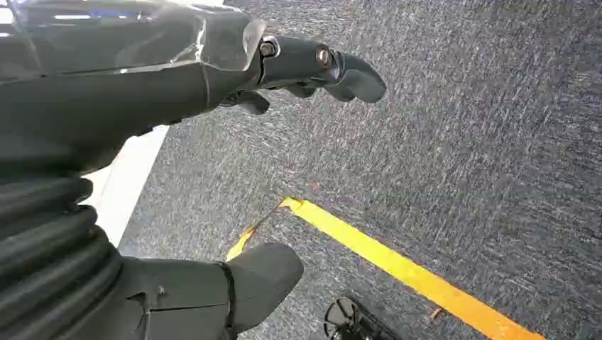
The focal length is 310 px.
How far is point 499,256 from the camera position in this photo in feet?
1.563

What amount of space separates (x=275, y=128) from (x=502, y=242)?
54.6 cm

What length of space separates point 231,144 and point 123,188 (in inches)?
19.80

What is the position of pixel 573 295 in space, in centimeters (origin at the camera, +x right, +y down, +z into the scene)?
(37.4, 17.4, 42.0)

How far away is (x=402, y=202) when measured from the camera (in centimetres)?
57.8

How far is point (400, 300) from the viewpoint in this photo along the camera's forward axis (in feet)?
1.794

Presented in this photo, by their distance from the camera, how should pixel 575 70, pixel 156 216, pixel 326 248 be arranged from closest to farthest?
pixel 575 70 → pixel 326 248 → pixel 156 216

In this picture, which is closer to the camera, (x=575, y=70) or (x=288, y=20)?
(x=575, y=70)

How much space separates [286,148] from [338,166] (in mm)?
155

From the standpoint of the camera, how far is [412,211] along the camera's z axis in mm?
564

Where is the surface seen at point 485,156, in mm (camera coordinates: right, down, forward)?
(306, -25, 514)

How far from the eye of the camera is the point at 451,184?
0.535 metres

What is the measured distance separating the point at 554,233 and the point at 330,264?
38.4cm

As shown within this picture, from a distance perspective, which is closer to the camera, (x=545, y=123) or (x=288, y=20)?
(x=545, y=123)

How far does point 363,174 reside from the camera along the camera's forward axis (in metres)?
0.631

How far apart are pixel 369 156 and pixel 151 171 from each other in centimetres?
80.4

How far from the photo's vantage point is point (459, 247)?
51.0 cm

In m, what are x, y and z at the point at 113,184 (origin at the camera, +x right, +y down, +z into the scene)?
(-0.676, 0.045, 1.057)

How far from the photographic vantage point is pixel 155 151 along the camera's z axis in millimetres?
1075

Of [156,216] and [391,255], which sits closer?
[391,255]

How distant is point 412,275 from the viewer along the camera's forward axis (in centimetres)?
54.3

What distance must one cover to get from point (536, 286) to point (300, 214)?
441 mm

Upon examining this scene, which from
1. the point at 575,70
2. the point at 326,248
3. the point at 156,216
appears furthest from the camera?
the point at 156,216
